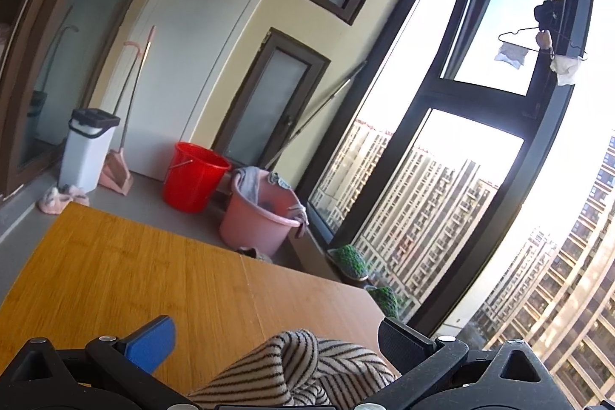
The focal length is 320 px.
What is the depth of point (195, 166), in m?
1.591
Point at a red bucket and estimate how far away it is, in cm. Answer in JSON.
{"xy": [194, 183], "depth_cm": 164.5}
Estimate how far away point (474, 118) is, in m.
1.019
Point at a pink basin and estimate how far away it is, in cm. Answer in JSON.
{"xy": [262, 217], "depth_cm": 151.8}
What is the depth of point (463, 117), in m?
1.087
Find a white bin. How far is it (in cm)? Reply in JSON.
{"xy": [87, 149], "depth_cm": 118.5}
